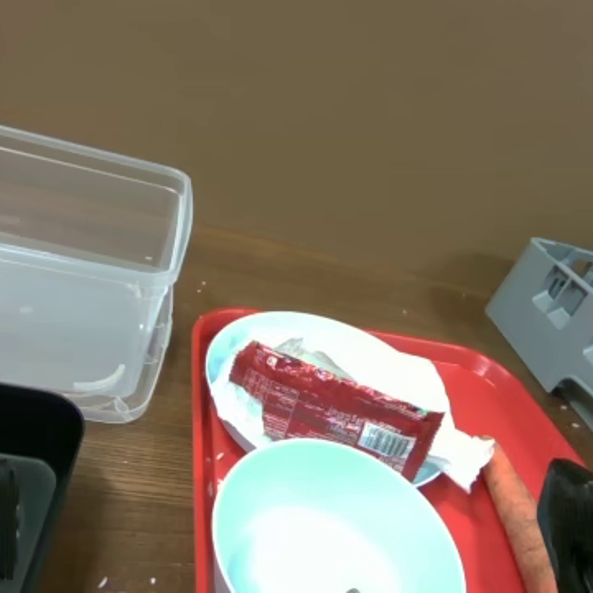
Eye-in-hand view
**by how far is the carrot near x=516, y=504 above or below the gripper axis in the wrist cam image
Options: 190 mm down | 190 mm up**
190 mm down

**What direction, left or right, puts the gripper in line with the carrot near x=516, y=504?
Options: left | right**
right

**Measured only along the gripper's pointing direction, how far away from the fingertips is the carrot near x=516, y=504?
Options: 171 mm | 318 mm**
171 mm

